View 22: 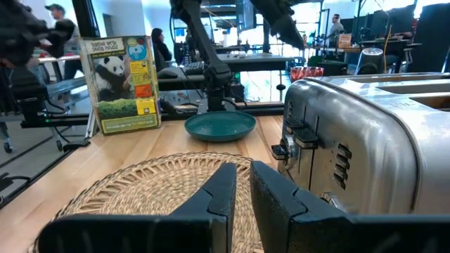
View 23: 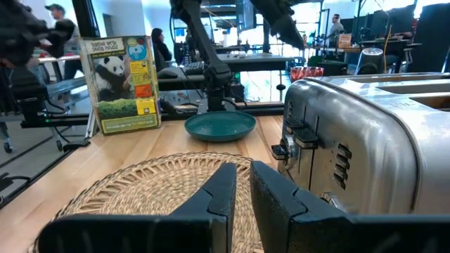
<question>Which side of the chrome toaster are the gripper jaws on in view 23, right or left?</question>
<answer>Left</answer>
